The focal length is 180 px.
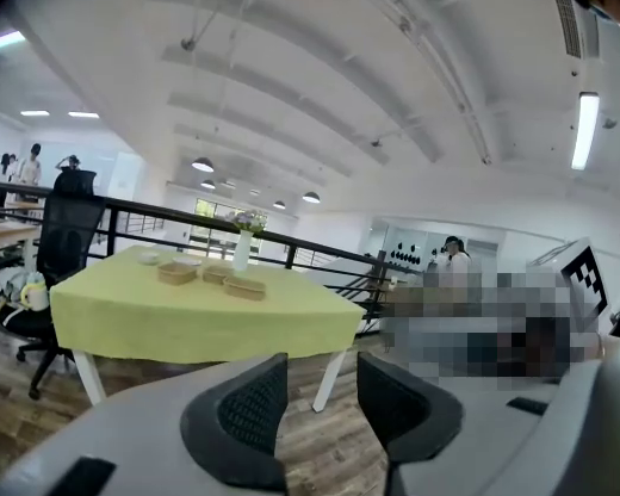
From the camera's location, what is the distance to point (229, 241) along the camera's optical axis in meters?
6.383

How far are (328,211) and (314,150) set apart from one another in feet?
6.980

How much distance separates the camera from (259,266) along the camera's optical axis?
1.269 meters

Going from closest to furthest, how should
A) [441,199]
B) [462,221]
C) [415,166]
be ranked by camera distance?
1. [462,221]
2. [441,199]
3. [415,166]

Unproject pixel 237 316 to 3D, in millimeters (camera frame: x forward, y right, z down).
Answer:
(512, -225, 207)

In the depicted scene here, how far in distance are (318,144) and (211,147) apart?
3.236 meters

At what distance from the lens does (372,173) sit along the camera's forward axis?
5.040 metres

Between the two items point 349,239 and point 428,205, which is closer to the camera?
point 428,205

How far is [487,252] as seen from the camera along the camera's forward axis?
11.397ft

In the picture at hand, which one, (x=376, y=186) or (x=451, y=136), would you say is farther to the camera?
(x=376, y=186)

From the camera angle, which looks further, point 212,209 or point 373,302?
point 212,209

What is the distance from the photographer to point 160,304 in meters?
0.405

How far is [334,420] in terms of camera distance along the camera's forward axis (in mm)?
798

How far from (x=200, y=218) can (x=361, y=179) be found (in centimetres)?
518.3

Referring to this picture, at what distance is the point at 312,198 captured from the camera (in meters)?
5.297

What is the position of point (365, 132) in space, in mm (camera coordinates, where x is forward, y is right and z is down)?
(3582, 1189, -2601)

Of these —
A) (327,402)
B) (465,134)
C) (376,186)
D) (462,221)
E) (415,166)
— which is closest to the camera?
(327,402)

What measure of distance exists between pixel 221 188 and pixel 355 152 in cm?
501.5

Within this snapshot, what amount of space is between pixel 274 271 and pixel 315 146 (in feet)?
14.793

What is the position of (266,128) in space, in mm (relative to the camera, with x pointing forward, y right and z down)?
(4198, -1144, -3092)

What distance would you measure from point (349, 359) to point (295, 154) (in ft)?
17.727

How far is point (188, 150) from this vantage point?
4.874m

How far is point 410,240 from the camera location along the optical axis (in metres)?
5.406
